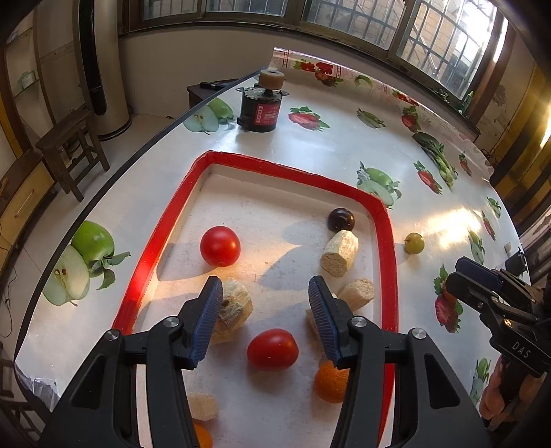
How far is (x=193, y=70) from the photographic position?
115.1 centimetres

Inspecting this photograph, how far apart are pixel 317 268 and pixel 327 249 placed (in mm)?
22

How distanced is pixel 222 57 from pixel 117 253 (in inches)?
56.72

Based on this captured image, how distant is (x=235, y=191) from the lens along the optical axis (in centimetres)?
21.9

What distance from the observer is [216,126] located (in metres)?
0.277

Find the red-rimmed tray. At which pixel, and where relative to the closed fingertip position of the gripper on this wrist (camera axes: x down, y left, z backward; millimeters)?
(388, 241), offset (-19, -125, -58)

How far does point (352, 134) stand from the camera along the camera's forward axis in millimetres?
342

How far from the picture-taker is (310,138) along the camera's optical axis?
30.5 centimetres

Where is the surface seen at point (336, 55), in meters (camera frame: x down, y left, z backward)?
(-0.975, -0.413, -0.868)

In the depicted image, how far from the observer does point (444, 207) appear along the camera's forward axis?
287 millimetres

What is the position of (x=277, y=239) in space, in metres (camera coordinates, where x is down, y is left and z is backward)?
(0.012, -0.012, -0.195)

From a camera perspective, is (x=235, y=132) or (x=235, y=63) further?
(x=235, y=63)

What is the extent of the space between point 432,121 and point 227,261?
2.220 ft

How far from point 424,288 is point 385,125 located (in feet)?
1.329

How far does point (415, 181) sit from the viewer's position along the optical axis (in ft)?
0.996

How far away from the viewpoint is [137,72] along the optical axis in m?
1.180

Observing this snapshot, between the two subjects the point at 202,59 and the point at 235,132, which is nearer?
the point at 235,132

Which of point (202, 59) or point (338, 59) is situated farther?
point (202, 59)
